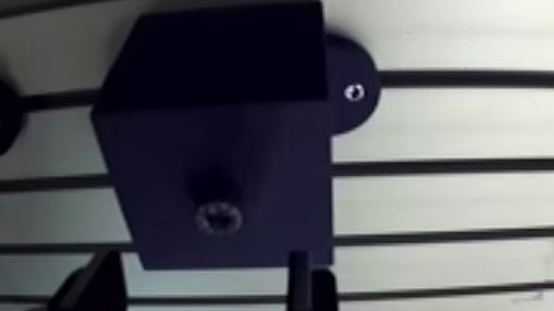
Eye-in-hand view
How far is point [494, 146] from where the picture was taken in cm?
The camera is 26.2 centimetres from point [494, 146].
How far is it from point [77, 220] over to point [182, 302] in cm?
That's roughly 8.9 centimetres.
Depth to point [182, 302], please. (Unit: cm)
That's 35.1 centimetres.
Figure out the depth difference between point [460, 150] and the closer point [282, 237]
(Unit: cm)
Point [460, 150] is 6.0 centimetres farther back.
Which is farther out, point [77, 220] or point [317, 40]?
Point [77, 220] is further away.
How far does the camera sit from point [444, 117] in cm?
About 25.3 centimetres from the camera.
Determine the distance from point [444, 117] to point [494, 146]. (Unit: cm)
Best guess: 3.1 centimetres.
